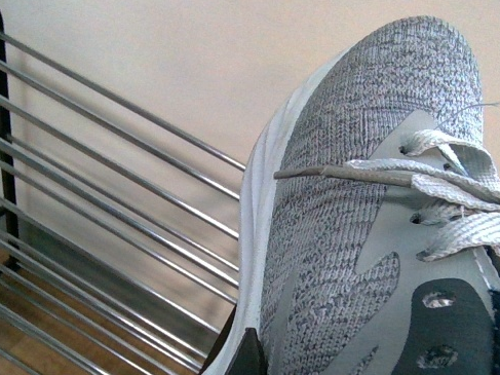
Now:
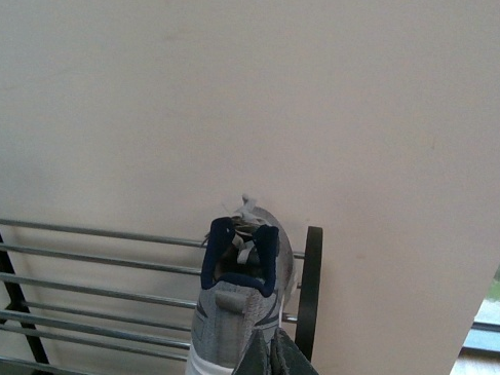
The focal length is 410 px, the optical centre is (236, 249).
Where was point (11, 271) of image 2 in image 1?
[6, 95]
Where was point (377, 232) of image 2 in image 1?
hidden
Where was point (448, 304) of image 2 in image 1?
hidden
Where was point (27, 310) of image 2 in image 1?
[10, 142]
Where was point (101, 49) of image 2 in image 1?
out of view
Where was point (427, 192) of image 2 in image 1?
hidden
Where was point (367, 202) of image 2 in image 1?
hidden
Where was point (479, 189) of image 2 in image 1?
out of view
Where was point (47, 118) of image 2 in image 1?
out of view
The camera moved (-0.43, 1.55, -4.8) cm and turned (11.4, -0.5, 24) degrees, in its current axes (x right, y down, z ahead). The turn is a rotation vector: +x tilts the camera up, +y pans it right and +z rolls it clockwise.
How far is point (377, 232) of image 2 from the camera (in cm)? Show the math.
Same point in image 1: hidden, so can't triangulate
Depth by eye ≈ 54.0 cm
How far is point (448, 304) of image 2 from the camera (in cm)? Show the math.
Same point in image 1: hidden, so can't triangulate
Depth by eye ≈ 58.2 cm
